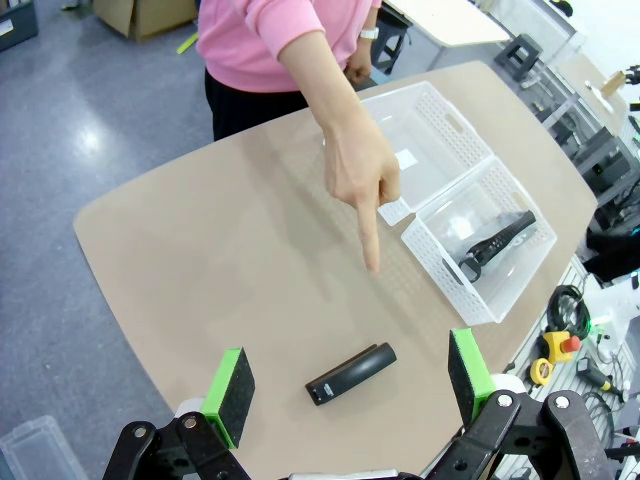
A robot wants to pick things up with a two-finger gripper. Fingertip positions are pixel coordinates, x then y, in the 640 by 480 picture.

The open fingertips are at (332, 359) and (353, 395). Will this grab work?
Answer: Yes

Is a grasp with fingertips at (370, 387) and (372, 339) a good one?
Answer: Yes

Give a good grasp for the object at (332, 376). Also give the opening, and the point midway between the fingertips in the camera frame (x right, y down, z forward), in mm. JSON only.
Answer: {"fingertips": [[338, 358], [357, 390]], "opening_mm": 51, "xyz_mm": [36, 170, 458]}

